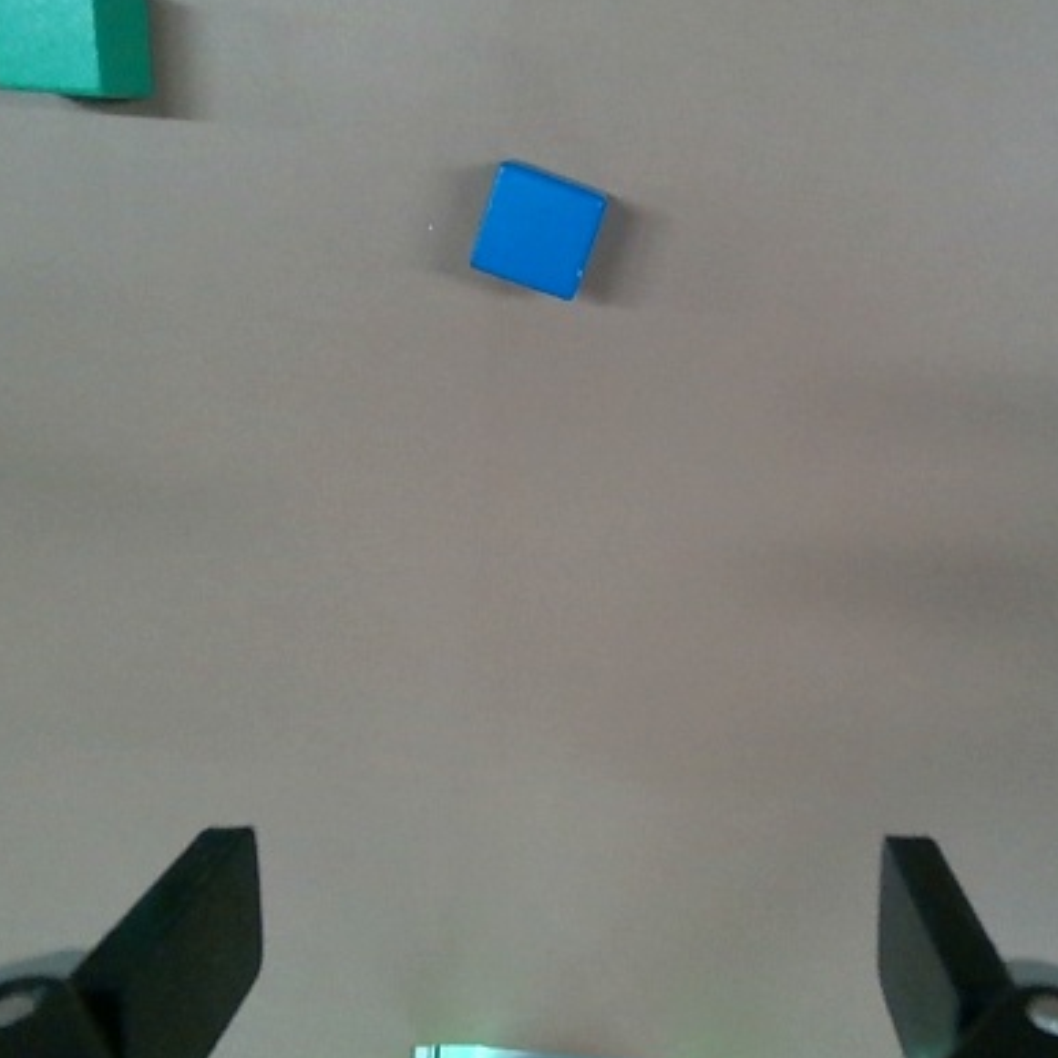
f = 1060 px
Looking at the picture, what's the actual width of the small bright-blue matte cube @ [539, 225]? Answer in millimeters. Answer in a sentence. Edge to edge, the small bright-blue matte cube @ [539, 225] spans 49 mm.
What is the depth value of the small bright-blue matte cube @ [539, 225]? Answer in millimeters. Answer in a sentence. The scene depth at the small bright-blue matte cube @ [539, 225] is 474 mm.
